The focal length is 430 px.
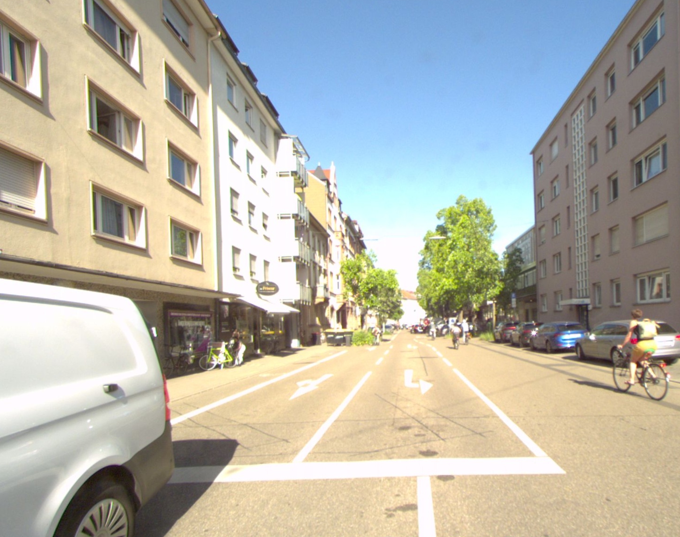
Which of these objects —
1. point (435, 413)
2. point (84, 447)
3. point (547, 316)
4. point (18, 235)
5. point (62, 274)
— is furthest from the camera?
point (547, 316)

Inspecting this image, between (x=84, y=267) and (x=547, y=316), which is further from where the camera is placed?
(x=547, y=316)

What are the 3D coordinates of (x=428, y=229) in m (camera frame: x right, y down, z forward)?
(12.58, -5.15, 58.21)

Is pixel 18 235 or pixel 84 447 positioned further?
pixel 18 235

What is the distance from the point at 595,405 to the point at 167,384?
40.4 ft

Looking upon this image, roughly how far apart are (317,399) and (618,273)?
18.3 meters

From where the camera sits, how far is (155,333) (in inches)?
590

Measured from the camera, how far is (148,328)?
14970mm

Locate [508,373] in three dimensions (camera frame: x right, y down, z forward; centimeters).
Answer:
(533, 325, 1244)

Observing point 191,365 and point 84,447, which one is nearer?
point 84,447

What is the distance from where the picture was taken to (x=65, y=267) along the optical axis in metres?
11.6

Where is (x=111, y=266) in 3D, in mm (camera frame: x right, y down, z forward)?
(-6204, 70, 13122)

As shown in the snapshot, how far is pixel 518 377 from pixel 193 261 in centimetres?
1321

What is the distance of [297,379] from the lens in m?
14.0

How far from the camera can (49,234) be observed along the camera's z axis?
37.0 feet

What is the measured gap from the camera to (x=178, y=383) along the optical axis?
14.1 m

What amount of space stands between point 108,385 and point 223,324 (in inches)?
679

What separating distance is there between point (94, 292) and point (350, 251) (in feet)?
161

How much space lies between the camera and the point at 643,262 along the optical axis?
17.8 metres

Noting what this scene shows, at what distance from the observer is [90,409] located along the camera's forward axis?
276 cm

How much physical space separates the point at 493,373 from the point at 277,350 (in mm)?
15436

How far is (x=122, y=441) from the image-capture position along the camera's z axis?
2.94m

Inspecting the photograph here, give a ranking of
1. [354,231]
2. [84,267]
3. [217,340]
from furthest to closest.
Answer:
1. [354,231]
2. [217,340]
3. [84,267]
